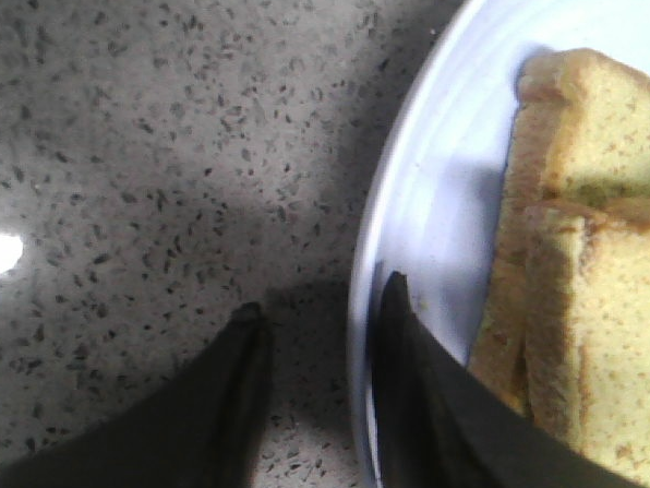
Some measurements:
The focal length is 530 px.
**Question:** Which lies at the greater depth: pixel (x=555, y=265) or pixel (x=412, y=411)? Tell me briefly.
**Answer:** Between pixel (x=412, y=411) and pixel (x=555, y=265), the one that lies farther from the camera is pixel (x=555, y=265).

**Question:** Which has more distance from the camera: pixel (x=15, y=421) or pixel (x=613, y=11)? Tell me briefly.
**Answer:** When pixel (x=613, y=11) and pixel (x=15, y=421) are compared by camera distance, the farther is pixel (x=613, y=11).

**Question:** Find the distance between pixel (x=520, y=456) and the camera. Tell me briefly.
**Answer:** Pixel (x=520, y=456) appears at a camera distance of 6.9 cm.

